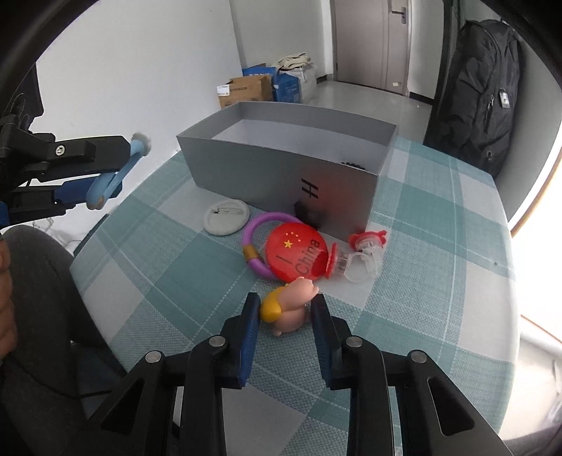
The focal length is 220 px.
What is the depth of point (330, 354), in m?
0.070
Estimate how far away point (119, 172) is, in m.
0.082
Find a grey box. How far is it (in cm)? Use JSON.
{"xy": [270, 155], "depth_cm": 13.2}
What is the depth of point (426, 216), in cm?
16.4
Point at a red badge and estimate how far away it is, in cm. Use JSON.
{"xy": [295, 249], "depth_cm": 13.6}
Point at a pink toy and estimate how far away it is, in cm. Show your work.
Pixel: (283, 309)
Edges: (263, 320), (317, 293)
Apparent size = sqrt((317 - 263)^2 + (320 - 293)^2) = 60 px
Real size ≈ 3.2 cm
Distance = focal length * real size / apparent size = 220 * 3.2 / 60 = 11.7 cm
